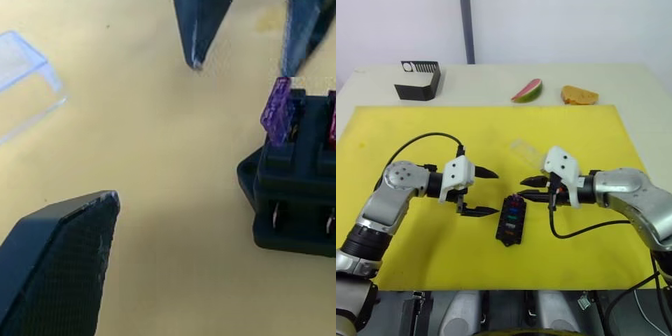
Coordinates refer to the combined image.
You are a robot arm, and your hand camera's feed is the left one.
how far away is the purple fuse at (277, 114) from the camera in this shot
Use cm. 14 cm.
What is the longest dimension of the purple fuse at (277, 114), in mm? 21 mm.
